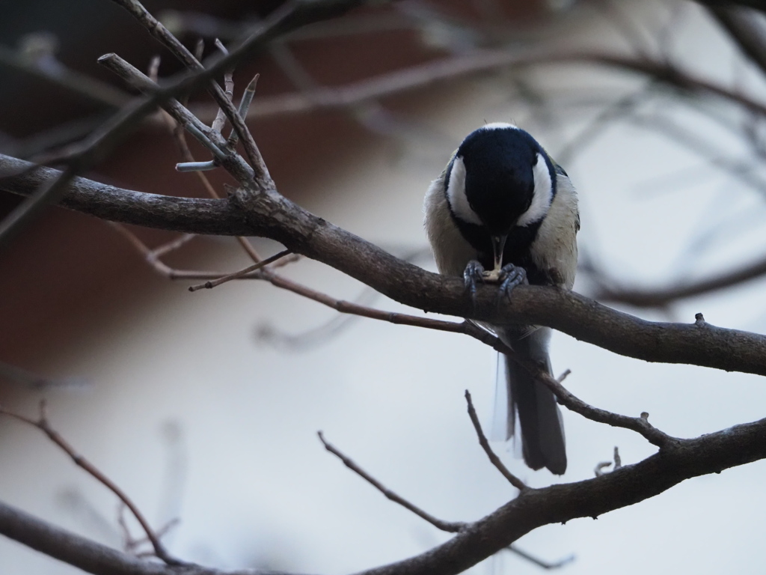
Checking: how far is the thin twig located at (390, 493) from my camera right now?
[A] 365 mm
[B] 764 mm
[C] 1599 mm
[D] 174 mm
A
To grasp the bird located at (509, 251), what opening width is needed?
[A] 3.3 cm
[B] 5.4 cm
B
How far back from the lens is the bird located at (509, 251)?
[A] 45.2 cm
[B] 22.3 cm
A
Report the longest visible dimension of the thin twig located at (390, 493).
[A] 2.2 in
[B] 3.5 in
A
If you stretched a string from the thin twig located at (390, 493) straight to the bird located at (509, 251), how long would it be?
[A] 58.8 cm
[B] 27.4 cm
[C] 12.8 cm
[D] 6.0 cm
C
